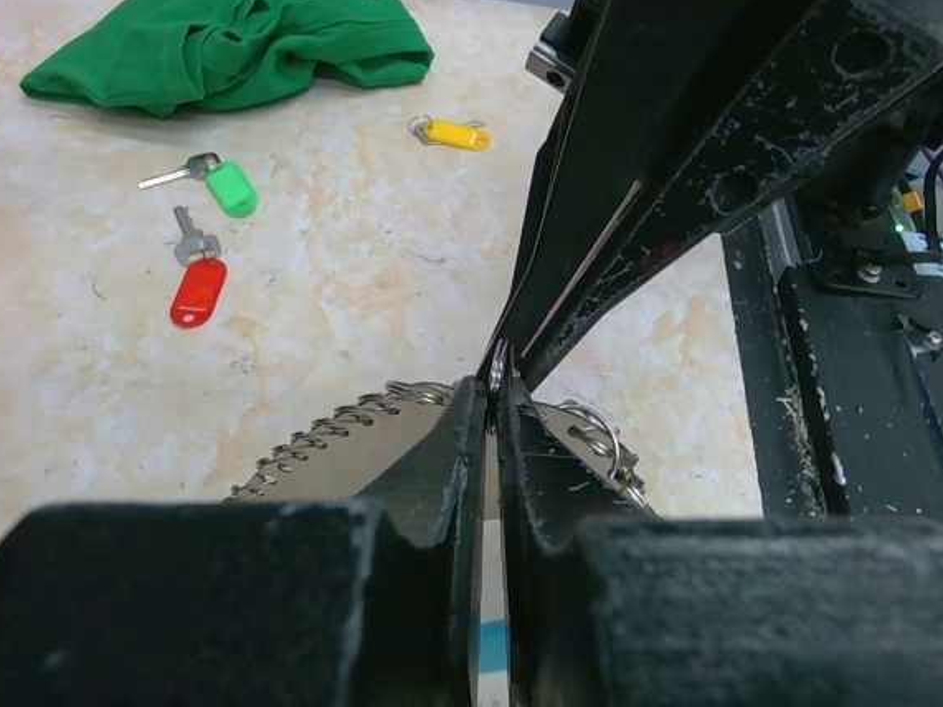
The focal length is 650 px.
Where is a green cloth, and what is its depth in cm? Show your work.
Location: (233, 30)
Edge pixels: (39, 65), (406, 10)
Apparent size = √((406 - 39)² + (65 - 10)²) = 371 px
Physical size ≈ 26.3 cm
Distance from the camera = focal length × physical size / apparent size = 650 × 26.3 / 371 = 46.1 cm
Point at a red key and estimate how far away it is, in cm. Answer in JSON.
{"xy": [197, 288], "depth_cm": 35.8}
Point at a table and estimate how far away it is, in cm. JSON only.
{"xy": [364, 263], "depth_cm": 38.4}
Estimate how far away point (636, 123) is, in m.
0.124
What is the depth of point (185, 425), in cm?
30.7
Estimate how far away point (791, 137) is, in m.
0.114
